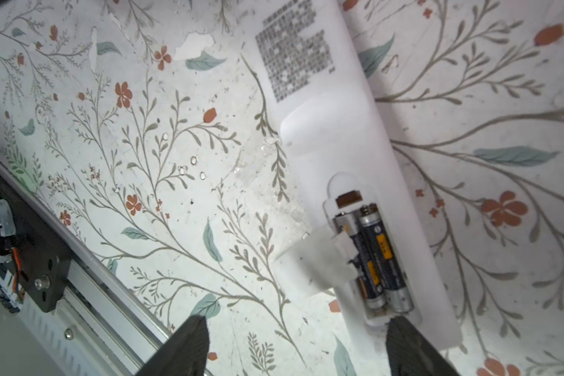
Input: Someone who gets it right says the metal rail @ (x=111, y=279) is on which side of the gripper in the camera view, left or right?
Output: Left.
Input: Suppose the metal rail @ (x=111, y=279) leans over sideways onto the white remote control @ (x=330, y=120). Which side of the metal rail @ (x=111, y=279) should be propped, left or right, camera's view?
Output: Right.
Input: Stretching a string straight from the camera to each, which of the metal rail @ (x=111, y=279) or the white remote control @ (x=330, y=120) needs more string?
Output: The metal rail.
